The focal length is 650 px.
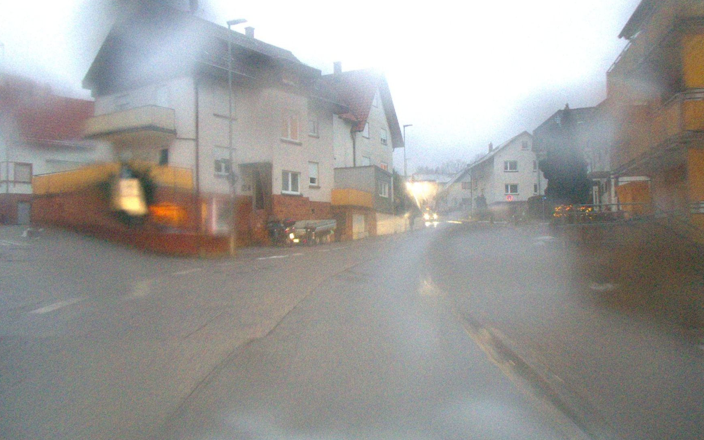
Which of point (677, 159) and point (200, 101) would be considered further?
point (200, 101)

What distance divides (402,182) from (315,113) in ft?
73.6

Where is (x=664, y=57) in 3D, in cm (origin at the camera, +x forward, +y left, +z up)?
(1969, -950, 470)

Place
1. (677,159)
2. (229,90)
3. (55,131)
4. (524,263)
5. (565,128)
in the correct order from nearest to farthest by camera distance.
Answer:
(524,263) → (677,159) → (229,90) → (565,128) → (55,131)

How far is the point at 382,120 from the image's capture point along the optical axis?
55.9 m

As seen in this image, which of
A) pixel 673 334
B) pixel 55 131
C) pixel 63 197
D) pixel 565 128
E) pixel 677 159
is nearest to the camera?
pixel 673 334

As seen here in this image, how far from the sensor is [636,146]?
855 inches

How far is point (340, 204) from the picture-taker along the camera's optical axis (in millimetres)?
43465

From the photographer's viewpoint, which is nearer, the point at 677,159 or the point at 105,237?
the point at 677,159

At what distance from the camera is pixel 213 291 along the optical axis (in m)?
12.1

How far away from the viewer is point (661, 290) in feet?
29.2

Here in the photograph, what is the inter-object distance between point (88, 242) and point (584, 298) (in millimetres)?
20101

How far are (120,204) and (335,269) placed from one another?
10.1 meters

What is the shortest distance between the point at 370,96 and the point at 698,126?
37.3m

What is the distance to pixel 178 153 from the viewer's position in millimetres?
31263

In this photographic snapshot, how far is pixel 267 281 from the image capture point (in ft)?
47.0

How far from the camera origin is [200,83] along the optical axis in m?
30.9

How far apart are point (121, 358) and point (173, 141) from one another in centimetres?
2561

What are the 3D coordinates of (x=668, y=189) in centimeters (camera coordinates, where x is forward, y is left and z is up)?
(2374, -1155, 106)

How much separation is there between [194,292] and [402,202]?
130 feet

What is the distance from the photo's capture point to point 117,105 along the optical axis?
3386cm

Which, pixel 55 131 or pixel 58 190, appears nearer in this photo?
pixel 58 190

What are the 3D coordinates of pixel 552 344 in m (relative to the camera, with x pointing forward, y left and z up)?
(7.18, -2.22, -1.31)
